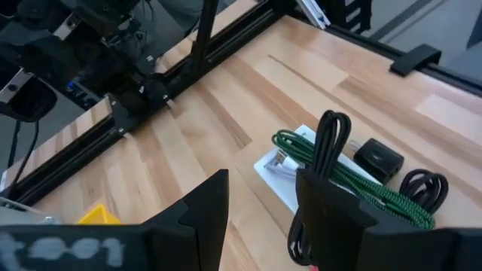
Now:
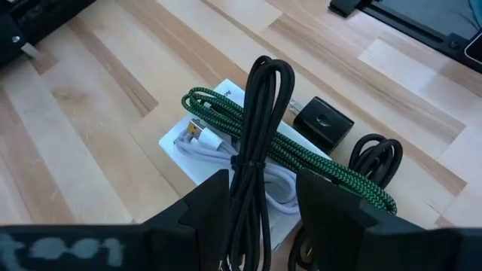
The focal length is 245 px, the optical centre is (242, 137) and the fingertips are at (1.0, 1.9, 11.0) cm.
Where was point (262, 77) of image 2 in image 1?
[327, 124]
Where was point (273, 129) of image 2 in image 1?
[334, 159]
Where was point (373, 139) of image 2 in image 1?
[421, 172]
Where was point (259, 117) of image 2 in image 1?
[324, 151]
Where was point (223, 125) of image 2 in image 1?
[299, 155]
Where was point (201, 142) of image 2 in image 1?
[284, 166]
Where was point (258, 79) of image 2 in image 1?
[325, 125]
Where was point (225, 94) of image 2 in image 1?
[302, 134]
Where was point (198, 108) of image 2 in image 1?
[282, 143]
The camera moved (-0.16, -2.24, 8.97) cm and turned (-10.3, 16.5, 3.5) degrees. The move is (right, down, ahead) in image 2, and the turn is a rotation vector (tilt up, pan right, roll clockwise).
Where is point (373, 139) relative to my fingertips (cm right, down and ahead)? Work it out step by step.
In image 1: (421, 172)
Lens distortion: small
Corrected for the turn = (421, 172) rotated by (10.3, -16.5, -3.5) degrees = (329, 118)
Shift in x = 329 - 373 = -44 px
Pixels from centre = 329 - 242 = 87 px
Depth = (focal length · move right - pixels from centre · move ahead) / shift = (245 · (-0.16) - 87 · 8.97) / (-44) = (-39.2 - 780.39) / (-44) = -819.59 / (-44) = 18.6 cm
Right of the camera ≈ 10.1 cm
Down from the camera ≈ 0.1 cm
Offset = (right, down, depth) - fingertips = (10.1, 0.1, 18.6) - (1.0, 1.9, 11.0) = (9.1, -1.8, 7.6) cm
Is that point where the fingertips would close? no
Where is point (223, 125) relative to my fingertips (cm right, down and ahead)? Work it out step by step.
In image 1: (299, 155)
Lens distortion: small
Corrected for the turn = (299, 155) rotated by (10.3, -16.5, -3.5) degrees = (227, 109)
Shift in y = 109 - 125 = -16 px
Pixels from centre = 109 - 137 = -28 px
Depth = (focal length · move down - pixels from centre · move ahead) / shift = (245 · (-2.24) - (-28) · 8.97) / (-16) = (-548.8 - (-251.16)) / (-16) = -297.64 / (-16) = 18.6 cm
Right of the camera = (x - centre x) · depth / focal length = (223 - 242) · 18.6 / 245 = -1.4 cm
Down from the camera = (y - centre y) · depth / focal length = (125 - 137) · 18.6 / 245 = -0.9 cm
Offset = (right, down, depth) - fingertips = (-1.4, -0.9, 18.6) - (1.0, 1.9, 11.0) = (-2.4, -2.8, 7.6) cm
Is that point where the fingertips would close? no
